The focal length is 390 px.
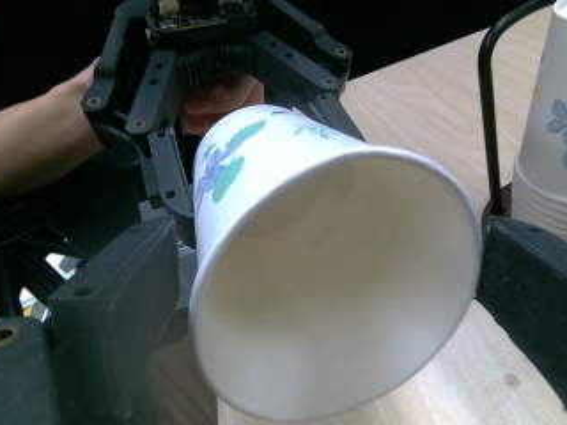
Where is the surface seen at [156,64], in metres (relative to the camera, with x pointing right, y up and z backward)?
(-0.053, 0.062, -0.162)

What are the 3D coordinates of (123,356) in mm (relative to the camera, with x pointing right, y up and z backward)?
(-28, -25, -67)

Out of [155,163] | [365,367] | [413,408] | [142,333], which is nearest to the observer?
[142,333]

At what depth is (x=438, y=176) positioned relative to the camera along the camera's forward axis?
77 mm

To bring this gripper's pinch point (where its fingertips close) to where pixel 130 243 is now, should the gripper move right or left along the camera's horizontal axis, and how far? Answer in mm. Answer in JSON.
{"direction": "left", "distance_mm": 43}

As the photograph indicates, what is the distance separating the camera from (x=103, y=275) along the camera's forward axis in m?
0.067

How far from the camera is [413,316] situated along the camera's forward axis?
0.347 feet

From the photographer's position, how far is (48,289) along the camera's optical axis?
1300 mm

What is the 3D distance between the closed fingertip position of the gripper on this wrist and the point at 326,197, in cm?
2.8

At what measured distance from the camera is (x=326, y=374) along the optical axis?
0.337 ft

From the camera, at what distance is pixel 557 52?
15.6cm

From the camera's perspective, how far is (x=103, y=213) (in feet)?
1.423

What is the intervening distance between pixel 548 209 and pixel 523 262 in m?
0.141

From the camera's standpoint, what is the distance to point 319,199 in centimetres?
14.0

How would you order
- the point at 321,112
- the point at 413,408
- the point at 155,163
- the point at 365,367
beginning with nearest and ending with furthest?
the point at 365,367 < the point at 155,163 < the point at 321,112 < the point at 413,408

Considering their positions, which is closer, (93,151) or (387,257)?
(387,257)

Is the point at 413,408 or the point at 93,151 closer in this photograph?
the point at 413,408

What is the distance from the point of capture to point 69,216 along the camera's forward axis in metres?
0.423

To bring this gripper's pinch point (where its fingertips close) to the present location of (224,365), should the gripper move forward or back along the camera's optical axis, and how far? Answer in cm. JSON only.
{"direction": "back", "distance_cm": 2.5}

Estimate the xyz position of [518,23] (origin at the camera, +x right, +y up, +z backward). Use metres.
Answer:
(0.292, 0.235, -0.467)

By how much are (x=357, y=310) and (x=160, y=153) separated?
82 millimetres

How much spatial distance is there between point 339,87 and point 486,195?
17.3cm

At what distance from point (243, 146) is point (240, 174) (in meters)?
0.016

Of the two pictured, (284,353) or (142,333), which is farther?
(284,353)

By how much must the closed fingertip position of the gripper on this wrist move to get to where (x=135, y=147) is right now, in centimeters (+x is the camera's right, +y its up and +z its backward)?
(-6.6, 3.0, -3.2)

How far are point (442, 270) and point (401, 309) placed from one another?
1.7 cm

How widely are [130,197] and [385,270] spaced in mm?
375
